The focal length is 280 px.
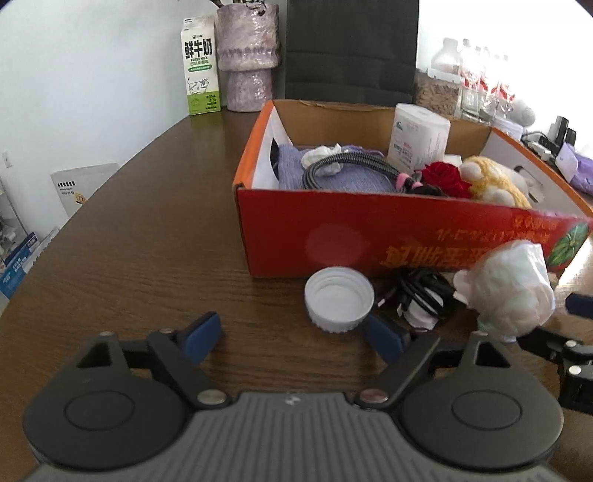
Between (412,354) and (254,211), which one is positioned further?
(254,211)

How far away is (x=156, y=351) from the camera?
78 millimetres

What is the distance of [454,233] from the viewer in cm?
15.3

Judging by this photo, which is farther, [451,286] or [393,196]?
[451,286]

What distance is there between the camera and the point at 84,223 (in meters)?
0.251

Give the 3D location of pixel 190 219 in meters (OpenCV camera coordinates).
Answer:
(-0.097, -0.026, 0.247)

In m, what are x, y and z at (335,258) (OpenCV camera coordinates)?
(0.026, 0.007, 0.171)

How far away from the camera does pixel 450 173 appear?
0.707 feet

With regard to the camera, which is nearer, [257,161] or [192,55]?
[257,161]

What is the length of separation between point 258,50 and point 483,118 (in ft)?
1.602

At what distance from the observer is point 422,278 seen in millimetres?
168

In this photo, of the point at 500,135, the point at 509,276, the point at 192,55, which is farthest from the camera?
the point at 192,55

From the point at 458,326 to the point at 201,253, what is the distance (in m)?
0.198

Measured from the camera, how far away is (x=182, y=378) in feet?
0.214

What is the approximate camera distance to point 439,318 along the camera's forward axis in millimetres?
153

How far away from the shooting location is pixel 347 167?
0.230 m

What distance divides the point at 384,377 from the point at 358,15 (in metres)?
0.570

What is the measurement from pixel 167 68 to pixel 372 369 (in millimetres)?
767

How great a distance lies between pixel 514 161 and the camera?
0.267m

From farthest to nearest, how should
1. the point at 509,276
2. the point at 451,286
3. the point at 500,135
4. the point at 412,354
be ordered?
the point at 500,135 → the point at 451,286 → the point at 509,276 → the point at 412,354

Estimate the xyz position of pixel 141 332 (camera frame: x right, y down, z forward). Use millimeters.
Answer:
(-100, 56, 158)

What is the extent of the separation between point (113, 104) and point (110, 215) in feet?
2.044

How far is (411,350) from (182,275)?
0.551 ft
